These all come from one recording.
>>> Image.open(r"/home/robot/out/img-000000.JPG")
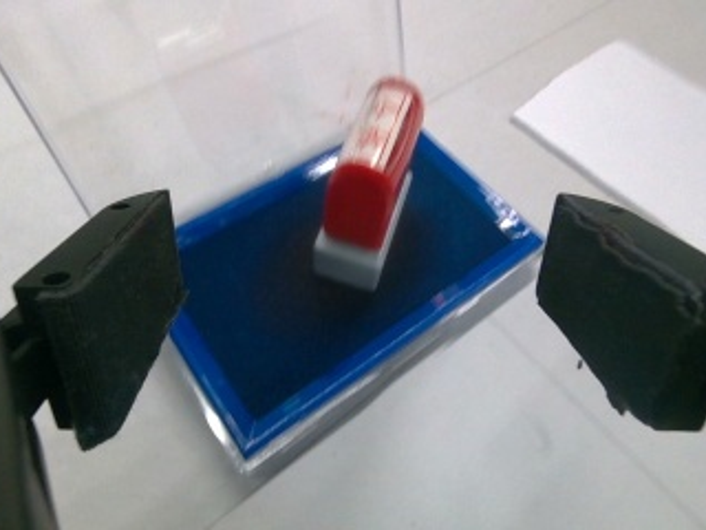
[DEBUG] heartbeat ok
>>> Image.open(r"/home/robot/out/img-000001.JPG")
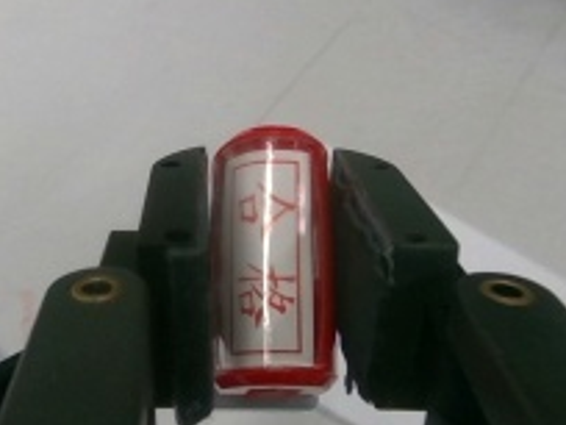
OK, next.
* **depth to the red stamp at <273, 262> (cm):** 10
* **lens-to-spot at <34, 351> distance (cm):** 6
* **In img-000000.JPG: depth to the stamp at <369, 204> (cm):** 13
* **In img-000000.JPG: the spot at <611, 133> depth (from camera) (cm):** 24
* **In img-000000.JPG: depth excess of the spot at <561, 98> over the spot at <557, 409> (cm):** 8
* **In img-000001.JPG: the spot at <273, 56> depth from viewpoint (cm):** 30
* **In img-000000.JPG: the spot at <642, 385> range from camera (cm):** 8
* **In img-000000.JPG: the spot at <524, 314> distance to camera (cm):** 19
